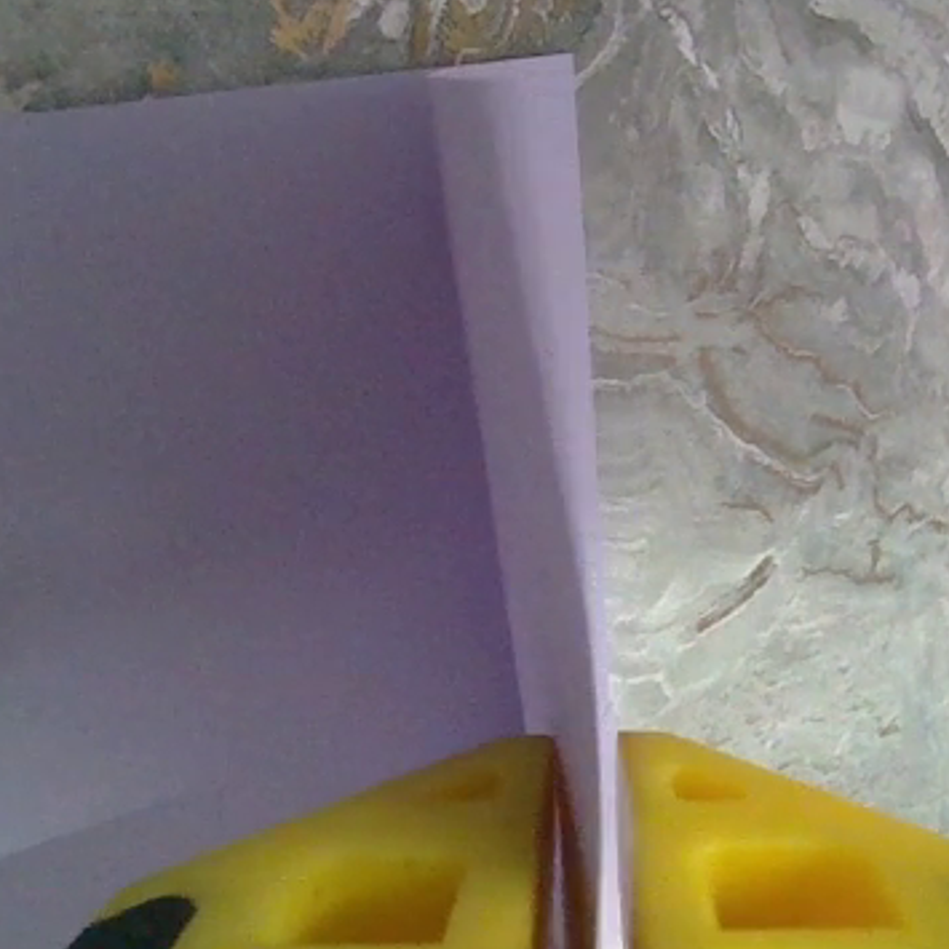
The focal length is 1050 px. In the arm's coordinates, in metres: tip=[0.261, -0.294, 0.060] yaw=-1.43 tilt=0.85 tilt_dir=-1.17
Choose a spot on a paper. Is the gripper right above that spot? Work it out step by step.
Paper: pixel (145, 487)
Going straight down, the gripper lands at: (318, 645)
Offset right in the image ≈ -0.018 m
Offset up in the image ≈ 0.024 m
Image right, in the arm's axes = (cos(yaw), sin(yaw)) = (cos(-1.43), sin(-1.43)) = (0.140, -0.990)
Image up, in the arm's axes = (-sin(yaw), cos(yaw)) = (0.990, 0.140)
Move = offset right * image right + offset up * image up = -0.018 * (0.140, -0.990) + 0.024 * (0.990, 0.140) = (0.021, 0.021) m
New position = tip + move = (0.261, -0.294) + (0.021, 0.021) = (0.282, -0.273) m
Distance to move = sqrt(0.021^2 + 0.021^2) = 0.030 m
Lined up (within 0.02 m)? 0.030 >= 0.02, so no
